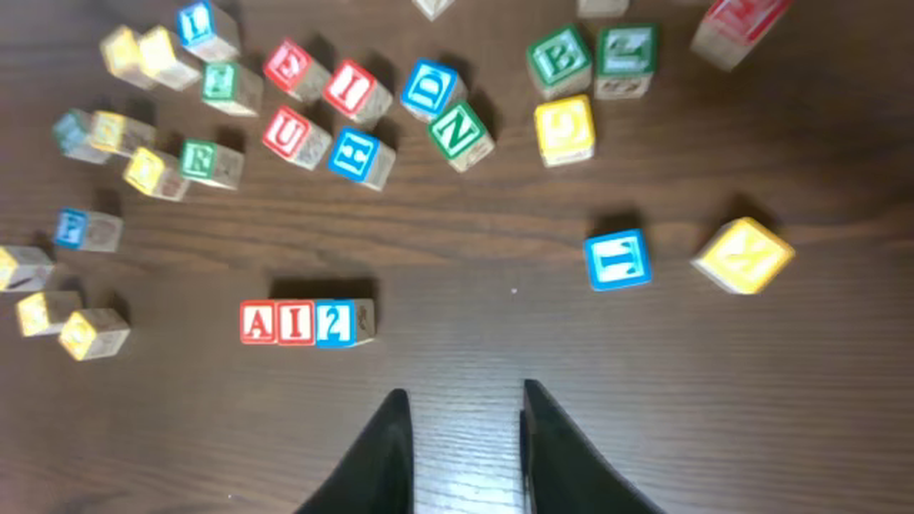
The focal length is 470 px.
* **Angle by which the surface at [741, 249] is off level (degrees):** 2
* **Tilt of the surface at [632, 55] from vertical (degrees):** 89
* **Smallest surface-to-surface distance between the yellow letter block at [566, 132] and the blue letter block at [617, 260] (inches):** 1.9
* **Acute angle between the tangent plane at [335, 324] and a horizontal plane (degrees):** 2
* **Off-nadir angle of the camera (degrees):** 16
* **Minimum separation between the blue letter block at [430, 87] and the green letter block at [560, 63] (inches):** 1.7
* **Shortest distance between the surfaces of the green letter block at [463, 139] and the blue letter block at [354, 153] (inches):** 1.4
